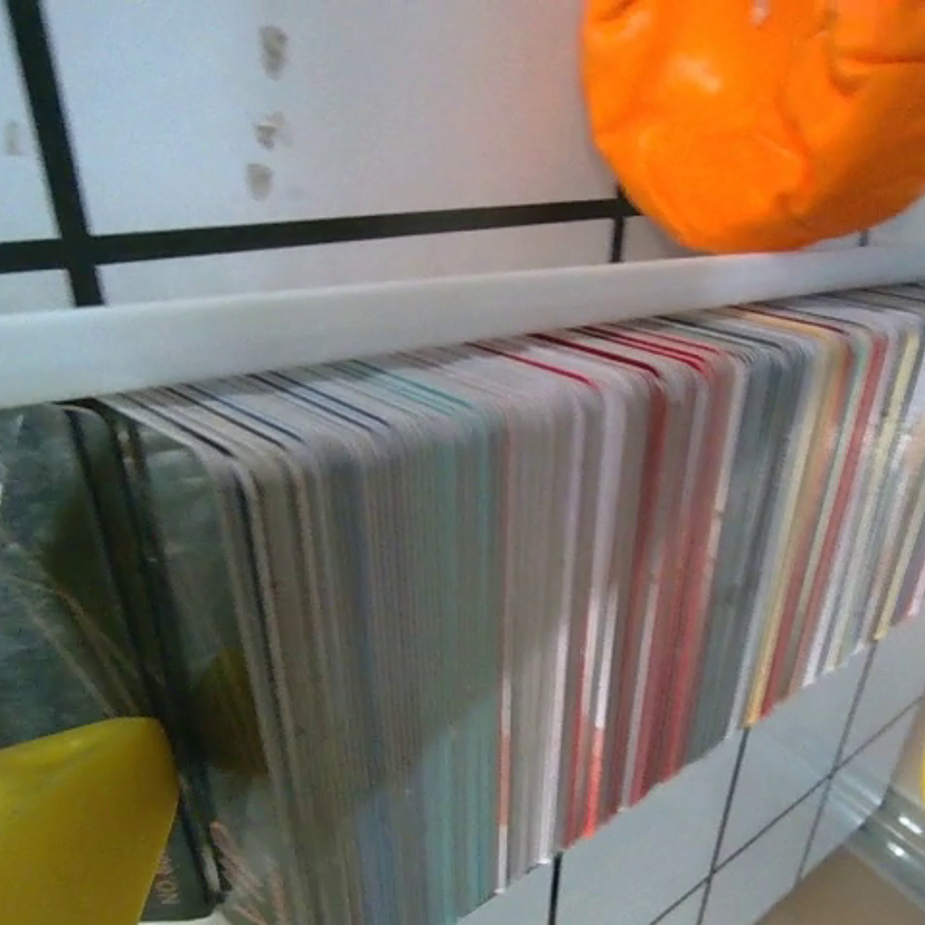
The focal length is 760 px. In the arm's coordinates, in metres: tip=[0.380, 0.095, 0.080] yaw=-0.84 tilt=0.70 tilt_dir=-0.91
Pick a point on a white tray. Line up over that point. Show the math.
White tray: pixel (390, 324)
Going straight down, the gripper lands at: (497, 710)
Gap right in the image ≈ 0.000 m
Gap up in the image ≈ 0.048 m
Image right, in the arm's axes = (cos(yaw), sin(yaw)) = (cos(-0.84), sin(-0.84)) = (0.667, -0.745)
Image up, in the arm's axes = (-sin(yaw), cos(yaw)) = (0.745, 0.667)
Move = gap right × image right + gap up × image up = 0.000 × (0.667, -0.745) + 0.048 × (0.745, 0.667) = (0.036, 0.032) m
New position = tip + move = (0.380, 0.095) + (0.036, 0.032) = (0.416, 0.127) m
Length of the move = √(0.036² + 0.032²) = 0.048 m
Lined up before moving (within 0.02 m)? 0.048 ≥ 0.02, so no
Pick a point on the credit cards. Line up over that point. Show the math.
Credit cards: pixel (546, 579)
Going straight down, the gripper lands at: (497, 710)
Gap right in the image ≈ 0.008 m
Gap up in the image ≈ 0.017 m
Image right, in the arm's axes = (cos(yaw), sin(yaw)) = (cos(-0.84), sin(-0.84)) = (0.667, -0.745)
Image up, in the arm's axes = (-sin(yaw), cos(yaw)) = (0.745, 0.667)
Move = gap right × image right + gap up × image up = 0.008 × (0.667, -0.745) + 0.017 × (0.745, 0.667) = (0.018, 0.005) m
New position = tip + move = (0.380, 0.095) + (0.018, 0.005) = (0.398, 0.100) m
Length of the move = √(0.018² + 0.005²) = 0.019 m
Lined up before moving (within 0.02 m)? 0.019 < 0.02, so yes
